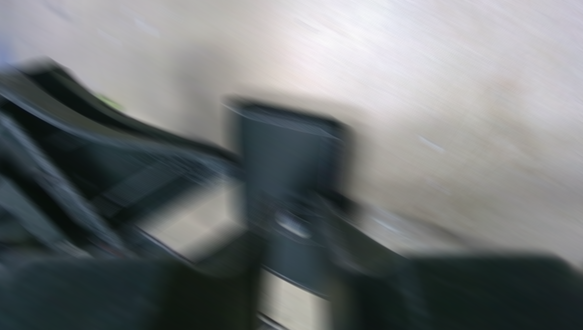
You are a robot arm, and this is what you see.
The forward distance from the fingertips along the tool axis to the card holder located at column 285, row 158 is twenty-two millimetres.
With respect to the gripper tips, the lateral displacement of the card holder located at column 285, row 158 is four millimetres left.
